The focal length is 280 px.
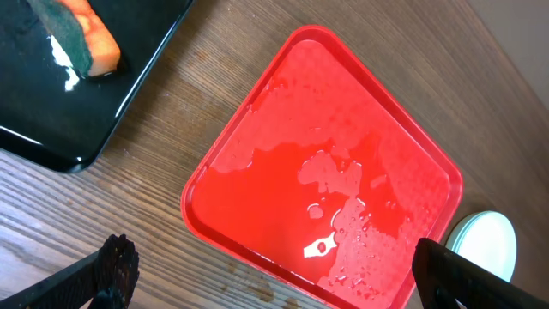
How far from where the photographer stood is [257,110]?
13.30 inches

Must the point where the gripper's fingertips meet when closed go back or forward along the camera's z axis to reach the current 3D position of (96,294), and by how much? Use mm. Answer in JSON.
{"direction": "back", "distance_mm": 20}

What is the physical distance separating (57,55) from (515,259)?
856 mm

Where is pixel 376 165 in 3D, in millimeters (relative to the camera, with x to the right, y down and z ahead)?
(151, 14, 416)

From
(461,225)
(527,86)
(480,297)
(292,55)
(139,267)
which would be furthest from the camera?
(527,86)

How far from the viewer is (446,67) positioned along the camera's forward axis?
45.7 centimetres

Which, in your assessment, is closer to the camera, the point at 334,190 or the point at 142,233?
the point at 142,233

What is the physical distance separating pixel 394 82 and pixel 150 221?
38.2 cm

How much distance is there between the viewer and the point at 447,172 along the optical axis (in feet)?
1.56

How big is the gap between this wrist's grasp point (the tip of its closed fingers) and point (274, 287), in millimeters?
314

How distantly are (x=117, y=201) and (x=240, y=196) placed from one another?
13.4 cm

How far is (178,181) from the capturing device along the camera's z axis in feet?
1.03

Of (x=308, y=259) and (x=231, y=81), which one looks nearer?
(x=231, y=81)

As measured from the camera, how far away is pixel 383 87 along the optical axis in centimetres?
39.2

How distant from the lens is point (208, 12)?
1.010 ft

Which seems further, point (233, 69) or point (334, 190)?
point (334, 190)

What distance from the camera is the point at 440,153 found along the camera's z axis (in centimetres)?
44.9

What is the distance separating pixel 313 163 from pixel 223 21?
0.21 metres

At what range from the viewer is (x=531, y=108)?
0.56 metres

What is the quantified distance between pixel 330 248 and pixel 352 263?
0.05 meters

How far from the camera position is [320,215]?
387 mm

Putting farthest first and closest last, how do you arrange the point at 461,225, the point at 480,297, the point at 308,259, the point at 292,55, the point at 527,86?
1. the point at 527,86
2. the point at 461,225
3. the point at 308,259
4. the point at 292,55
5. the point at 480,297

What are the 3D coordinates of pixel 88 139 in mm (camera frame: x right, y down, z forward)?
(-185, -16, 273)

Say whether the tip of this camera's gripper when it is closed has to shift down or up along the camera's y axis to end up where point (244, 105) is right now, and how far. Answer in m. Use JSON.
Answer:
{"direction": "up", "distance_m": 0.091}

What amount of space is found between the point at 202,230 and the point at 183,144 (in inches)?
3.93

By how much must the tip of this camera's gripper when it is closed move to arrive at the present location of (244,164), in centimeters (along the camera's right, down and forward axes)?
(-3.6, -2.3, 24.3)

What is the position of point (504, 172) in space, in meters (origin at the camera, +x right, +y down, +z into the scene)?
(0.456, 0.035, 0.547)
